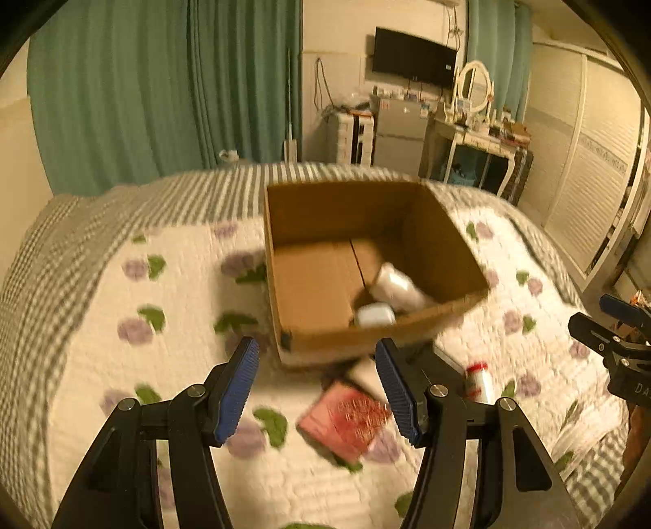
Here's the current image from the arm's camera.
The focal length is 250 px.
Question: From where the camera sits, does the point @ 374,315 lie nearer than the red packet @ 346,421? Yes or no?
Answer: no

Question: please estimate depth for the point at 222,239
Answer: 0.359 m.

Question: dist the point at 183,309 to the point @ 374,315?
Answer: 0.231 m

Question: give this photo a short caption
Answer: A robot's grippers reach toward a bed where an open box sits among a few small items.

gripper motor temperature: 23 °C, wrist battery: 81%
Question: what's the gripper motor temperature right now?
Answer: The gripper motor is at 23 °C.

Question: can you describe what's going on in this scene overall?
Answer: It's a bedroom seen through a wide lens, with black and blue gripper jaws in front of a bed with a floral quilt. A cardboard box with a couple of white items inside sits on the bed, next to a red packet and a small red and white container. Behind it are green curtains, a wall-mounted tv, a vanity table with a mirror and a white wardrobe.

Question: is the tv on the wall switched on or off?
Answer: It looks switched off, since the screen is dark.

